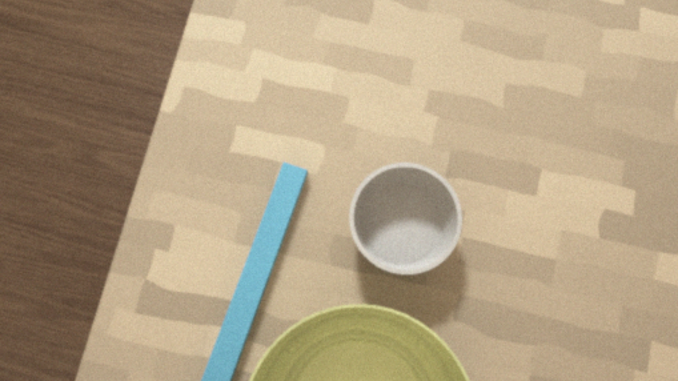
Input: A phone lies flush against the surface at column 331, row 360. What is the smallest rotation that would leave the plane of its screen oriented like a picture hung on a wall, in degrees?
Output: 90°
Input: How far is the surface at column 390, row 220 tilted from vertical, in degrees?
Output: 90°
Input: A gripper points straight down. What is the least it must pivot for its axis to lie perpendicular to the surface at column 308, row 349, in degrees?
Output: 43°
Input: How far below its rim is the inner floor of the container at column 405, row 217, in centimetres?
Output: 2.8 cm
